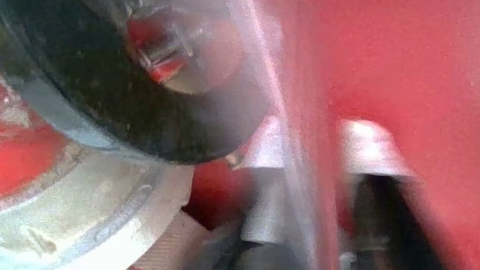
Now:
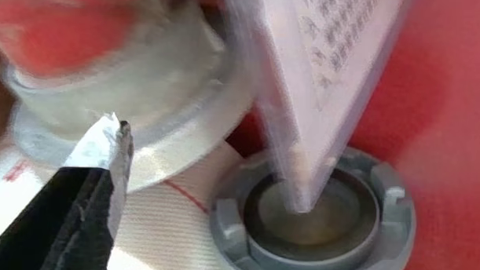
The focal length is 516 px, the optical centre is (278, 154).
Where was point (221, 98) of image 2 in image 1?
[151, 201]
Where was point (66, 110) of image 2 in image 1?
[8, 229]
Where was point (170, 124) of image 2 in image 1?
[103, 232]
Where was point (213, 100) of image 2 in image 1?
[143, 203]
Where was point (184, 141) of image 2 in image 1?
[125, 242]
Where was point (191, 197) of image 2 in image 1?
out of view
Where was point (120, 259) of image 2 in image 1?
out of view
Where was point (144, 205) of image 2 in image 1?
out of view
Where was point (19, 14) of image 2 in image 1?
out of view
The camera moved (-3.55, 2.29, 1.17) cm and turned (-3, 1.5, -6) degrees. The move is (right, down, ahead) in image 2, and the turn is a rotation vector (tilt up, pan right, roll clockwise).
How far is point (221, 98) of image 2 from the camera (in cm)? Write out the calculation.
In image 1: (151, 201)
Lens distortion: small
Corrected for the turn = (151, 201) rotated by (3, -1.5, 6) degrees = (134, 160)
Disparity in x = 134 − 221 = -87 px
Pixels from centre = 134 − 278 = -144 px
Depth = (focal length × move right − pixels from centre × move ahead) / disparity = (516 × (-3.55) − (-144) × 1.17) / (-87) = (-1831.8 − (-168.48)) / (-87) = -1663.32 / (-87) = 19.1 cm
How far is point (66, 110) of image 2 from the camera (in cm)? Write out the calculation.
In image 1: (8, 229)
Lens distortion: small
Corrected for the turn = (8, 229) rotated by (3, -1.5, 6) degrees = (-13, 173)
Disparity in x = -13 − 66 = -79 px
Pixels from centre = -13 − 278 = -291 px
Depth = (focal length × move right − pixels from centre × move ahead) / disparity = (516 × (-3.55) − (-291) × 1.17) / (-79) = (-1831.8 − (-340.47)) / (-79) = -1491.33 / (-79) = 18.9 cm
